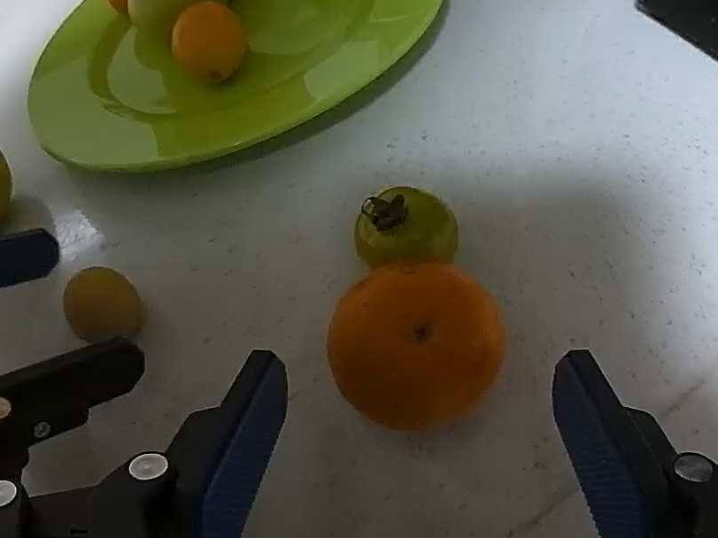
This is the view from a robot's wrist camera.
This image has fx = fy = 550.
need width of the orange located at x=413, y=336 4.1 cm.
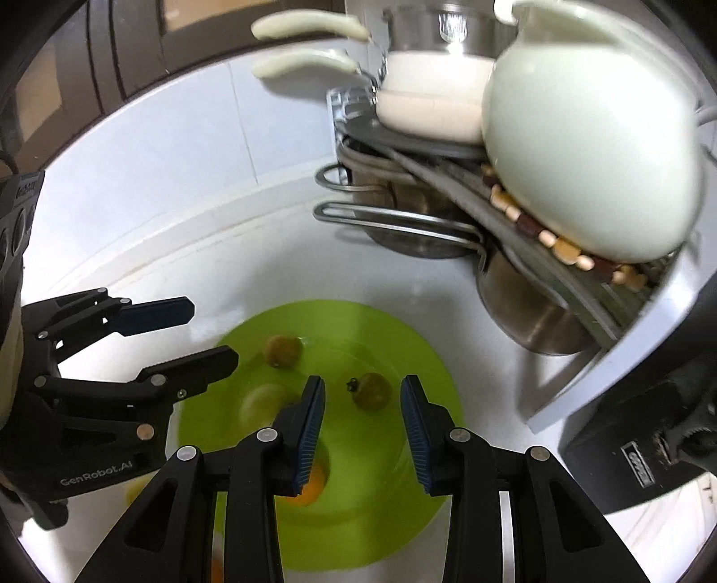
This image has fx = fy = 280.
need width of the dark green fruit located at x=372, y=389 2.8 cm.
